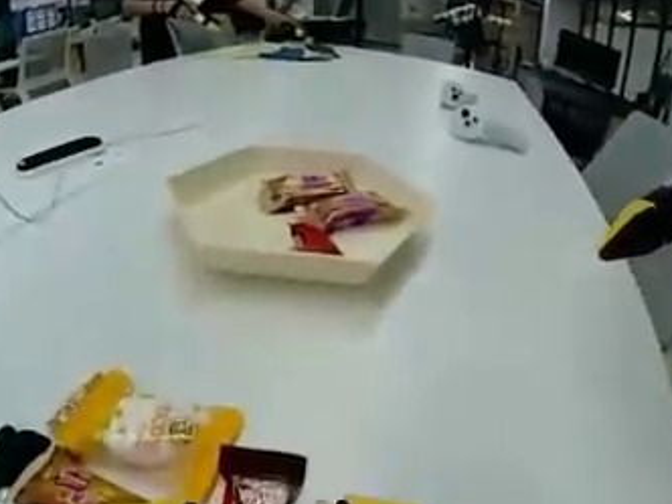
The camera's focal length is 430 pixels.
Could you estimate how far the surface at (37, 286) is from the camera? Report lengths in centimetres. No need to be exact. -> 25
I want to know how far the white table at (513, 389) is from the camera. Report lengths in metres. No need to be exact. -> 0.23
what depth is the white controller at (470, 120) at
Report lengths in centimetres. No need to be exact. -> 65
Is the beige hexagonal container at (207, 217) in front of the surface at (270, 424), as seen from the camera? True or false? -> false
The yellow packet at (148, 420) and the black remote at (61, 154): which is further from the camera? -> black remote
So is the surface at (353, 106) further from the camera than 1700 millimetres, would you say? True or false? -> false
